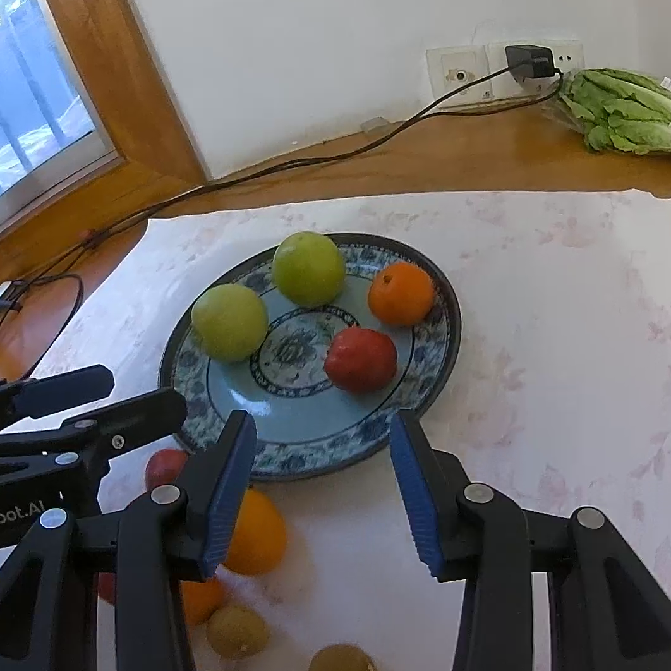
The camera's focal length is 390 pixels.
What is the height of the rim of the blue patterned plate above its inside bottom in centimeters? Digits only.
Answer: 1.5
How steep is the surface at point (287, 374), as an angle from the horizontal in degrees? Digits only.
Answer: 1
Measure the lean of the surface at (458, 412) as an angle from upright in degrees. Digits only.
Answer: 90
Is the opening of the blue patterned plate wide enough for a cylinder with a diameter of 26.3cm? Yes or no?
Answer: no
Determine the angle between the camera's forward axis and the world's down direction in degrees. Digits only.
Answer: 45
